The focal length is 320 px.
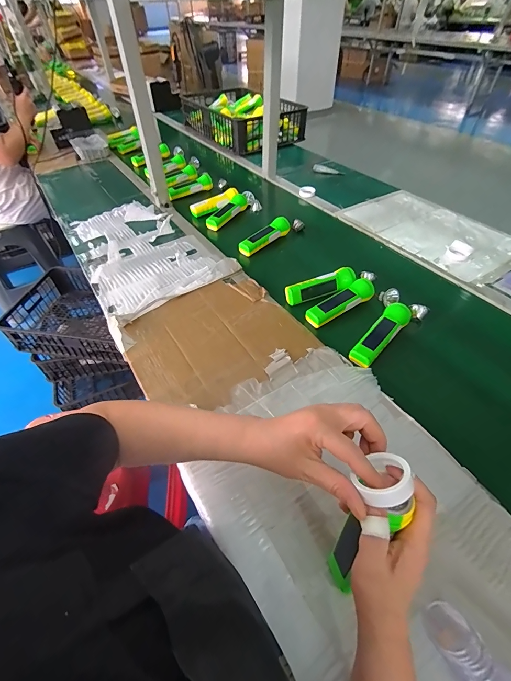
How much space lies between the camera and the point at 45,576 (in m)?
0.18

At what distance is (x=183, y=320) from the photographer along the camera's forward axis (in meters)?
0.67

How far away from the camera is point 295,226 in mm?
881

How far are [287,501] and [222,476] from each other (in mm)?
94

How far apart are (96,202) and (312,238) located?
716 millimetres

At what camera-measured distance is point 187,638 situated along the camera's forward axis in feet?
0.66

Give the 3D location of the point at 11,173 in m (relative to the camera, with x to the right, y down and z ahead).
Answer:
(-0.931, -0.639, 1.208)

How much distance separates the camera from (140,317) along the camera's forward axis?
671 millimetres

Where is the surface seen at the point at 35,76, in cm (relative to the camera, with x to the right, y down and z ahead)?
(-113.2, -136.4, 163.0)

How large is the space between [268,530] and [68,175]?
133.6 centimetres

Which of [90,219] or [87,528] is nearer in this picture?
[87,528]

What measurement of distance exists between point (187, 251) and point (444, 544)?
0.78 metres

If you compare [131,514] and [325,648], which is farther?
[325,648]

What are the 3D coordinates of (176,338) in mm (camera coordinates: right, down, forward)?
(-160, -4, 641)

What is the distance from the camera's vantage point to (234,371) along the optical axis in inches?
23.02

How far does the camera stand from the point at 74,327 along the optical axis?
1.25m

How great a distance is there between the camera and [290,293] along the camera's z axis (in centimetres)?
68.8

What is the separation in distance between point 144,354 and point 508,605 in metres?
0.61

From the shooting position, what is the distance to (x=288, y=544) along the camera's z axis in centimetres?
39.3

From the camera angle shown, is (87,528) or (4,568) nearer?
(4,568)

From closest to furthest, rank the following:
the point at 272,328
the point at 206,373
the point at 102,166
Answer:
the point at 206,373 < the point at 272,328 < the point at 102,166

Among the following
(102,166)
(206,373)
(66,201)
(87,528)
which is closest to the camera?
(87,528)

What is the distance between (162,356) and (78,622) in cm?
46.6
